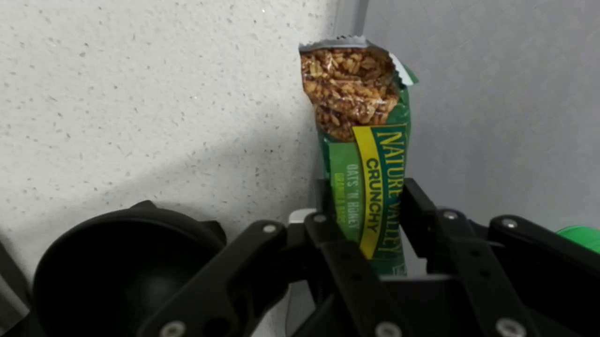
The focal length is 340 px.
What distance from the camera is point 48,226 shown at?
0.254m

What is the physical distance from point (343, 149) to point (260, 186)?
119 mm

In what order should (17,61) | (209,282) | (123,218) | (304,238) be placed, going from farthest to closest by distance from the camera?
(17,61) > (123,218) > (304,238) > (209,282)

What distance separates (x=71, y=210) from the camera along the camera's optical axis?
0.251 meters

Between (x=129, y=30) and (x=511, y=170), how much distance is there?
284mm

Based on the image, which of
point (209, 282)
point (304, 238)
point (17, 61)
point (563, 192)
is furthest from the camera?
point (563, 192)

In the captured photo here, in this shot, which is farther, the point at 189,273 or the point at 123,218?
the point at 189,273

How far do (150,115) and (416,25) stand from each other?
18.7 centimetres

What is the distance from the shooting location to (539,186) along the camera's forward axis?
26.5 centimetres

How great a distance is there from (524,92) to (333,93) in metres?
0.174

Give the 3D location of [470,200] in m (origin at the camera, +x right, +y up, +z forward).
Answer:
(0.130, -0.028, 0.265)

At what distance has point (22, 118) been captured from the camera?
228 mm

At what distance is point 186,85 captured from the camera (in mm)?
228

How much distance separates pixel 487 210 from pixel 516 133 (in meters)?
0.063

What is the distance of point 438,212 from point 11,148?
27.3cm

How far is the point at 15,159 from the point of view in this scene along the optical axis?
23.7 cm

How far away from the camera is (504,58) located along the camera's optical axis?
23.2cm

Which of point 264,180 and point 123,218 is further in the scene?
point 264,180

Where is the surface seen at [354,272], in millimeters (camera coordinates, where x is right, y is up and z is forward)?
(13, -28, 88)

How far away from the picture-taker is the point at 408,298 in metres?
0.087

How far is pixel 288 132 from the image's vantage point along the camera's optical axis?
242 mm

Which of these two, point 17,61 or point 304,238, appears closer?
point 304,238

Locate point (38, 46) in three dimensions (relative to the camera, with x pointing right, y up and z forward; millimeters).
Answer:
(-166, 75, 215)
